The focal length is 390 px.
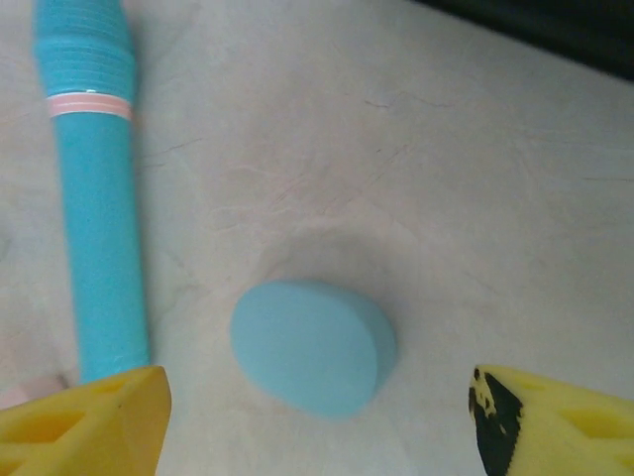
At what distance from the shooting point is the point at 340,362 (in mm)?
122

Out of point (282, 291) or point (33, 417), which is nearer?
point (33, 417)

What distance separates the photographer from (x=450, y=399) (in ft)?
0.420

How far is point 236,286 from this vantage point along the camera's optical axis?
0.578 feet

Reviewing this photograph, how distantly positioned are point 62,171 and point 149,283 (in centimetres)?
6.9

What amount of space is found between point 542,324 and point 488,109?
6.8cm

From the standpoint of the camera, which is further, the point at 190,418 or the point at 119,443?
the point at 190,418

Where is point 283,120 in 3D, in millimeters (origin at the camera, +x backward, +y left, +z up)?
(-162, 12, 50)

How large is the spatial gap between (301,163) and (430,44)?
0.206 feet

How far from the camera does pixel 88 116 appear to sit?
18.2 centimetres

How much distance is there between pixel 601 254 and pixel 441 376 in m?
0.060

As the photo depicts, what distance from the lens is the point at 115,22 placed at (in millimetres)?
191

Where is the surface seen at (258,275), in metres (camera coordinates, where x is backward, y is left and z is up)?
(-0.169, 0.024, -0.016)

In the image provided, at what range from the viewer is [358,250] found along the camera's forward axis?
0.476 feet

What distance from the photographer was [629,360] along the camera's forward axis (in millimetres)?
104

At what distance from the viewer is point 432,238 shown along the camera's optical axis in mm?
131

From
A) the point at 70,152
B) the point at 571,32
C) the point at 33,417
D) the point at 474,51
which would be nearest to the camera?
the point at 33,417
